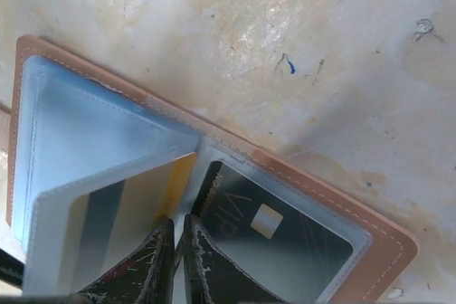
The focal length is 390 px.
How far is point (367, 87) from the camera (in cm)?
11.1
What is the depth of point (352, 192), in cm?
12.4
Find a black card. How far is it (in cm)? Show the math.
Location: (283, 248)
Endpoints: (198, 195), (330, 280)
Size in the image = sqrt((330 - 198)**2 + (280 - 195)**2) = 157 px
Actual size ~ 5.4 cm
Distance from the camera = focal length * actual size / size in the image = 390 * 5.4 / 157 = 13.4 cm
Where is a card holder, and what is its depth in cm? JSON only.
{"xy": [116, 155], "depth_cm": 14.6}
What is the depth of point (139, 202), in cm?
12.8
